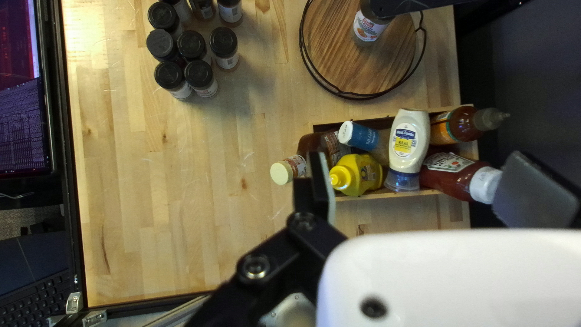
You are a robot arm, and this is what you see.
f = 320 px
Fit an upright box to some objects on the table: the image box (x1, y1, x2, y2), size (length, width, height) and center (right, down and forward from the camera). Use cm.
1. spice jar with black lid: [184, 60, 218, 98]; [4.4, 4.1, 11.0]; [-15.1, -14.1, 55.1] cm
2. spice jar with black lid: [209, 27, 239, 71]; [4.3, 4.2, 11.0]; [-11.3, -19.5, 55.5] cm

